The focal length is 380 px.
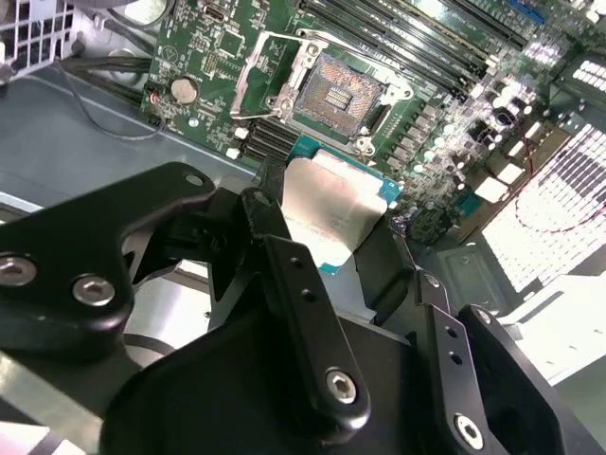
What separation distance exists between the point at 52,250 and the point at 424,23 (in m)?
0.284

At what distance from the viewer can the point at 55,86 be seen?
0.295 metres

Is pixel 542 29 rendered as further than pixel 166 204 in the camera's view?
Yes

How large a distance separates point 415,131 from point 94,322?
297 millimetres

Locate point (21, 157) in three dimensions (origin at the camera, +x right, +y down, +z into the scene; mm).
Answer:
(-166, -40, 219)

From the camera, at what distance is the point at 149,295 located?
1.332ft

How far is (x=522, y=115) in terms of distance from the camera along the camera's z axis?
0.301 metres

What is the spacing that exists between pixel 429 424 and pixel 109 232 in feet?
0.237

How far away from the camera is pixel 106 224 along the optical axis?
0.077 meters

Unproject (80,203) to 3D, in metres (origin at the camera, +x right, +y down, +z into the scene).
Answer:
(-0.047, -0.005, 0.079)

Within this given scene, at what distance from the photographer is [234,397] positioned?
0.203ft

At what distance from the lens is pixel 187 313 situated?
41.6cm

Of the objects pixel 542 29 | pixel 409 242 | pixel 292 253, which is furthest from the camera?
pixel 409 242

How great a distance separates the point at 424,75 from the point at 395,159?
71 mm

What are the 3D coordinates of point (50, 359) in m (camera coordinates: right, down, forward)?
(-0.040, 0.021, 0.059)

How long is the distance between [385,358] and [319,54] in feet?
0.826

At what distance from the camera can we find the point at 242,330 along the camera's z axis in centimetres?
7.4

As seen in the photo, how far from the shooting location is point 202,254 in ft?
0.354

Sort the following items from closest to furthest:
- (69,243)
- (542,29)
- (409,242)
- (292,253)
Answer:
(69,243) → (292,253) → (542,29) → (409,242)

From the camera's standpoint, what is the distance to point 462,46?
275mm

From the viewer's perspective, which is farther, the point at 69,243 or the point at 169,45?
the point at 169,45

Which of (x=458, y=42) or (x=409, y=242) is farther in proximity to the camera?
(x=409, y=242)

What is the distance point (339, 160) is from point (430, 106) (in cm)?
19.5
